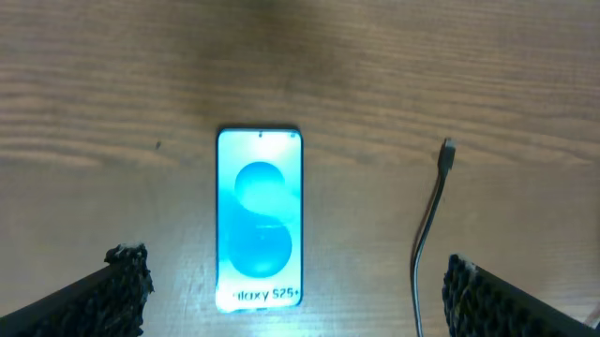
Length of the phone? 15.8 cm
need width of the phone 7.4 cm
What's the distance to the phone from the camera position? 26.5 cm
